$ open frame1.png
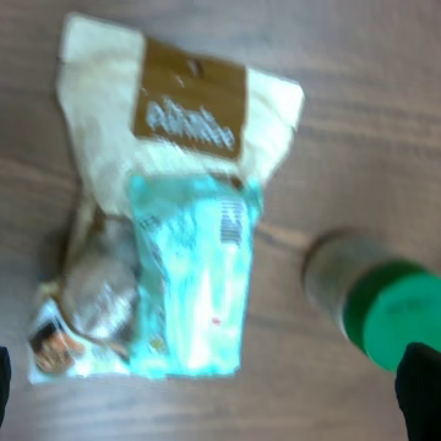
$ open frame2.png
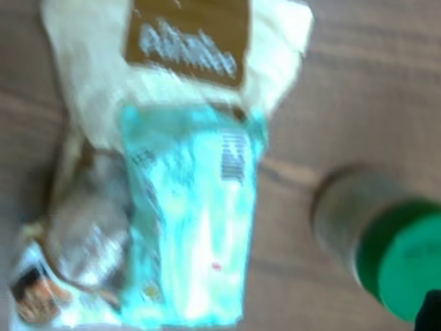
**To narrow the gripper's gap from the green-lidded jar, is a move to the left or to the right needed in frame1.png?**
right

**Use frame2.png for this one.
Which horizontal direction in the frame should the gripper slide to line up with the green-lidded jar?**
right

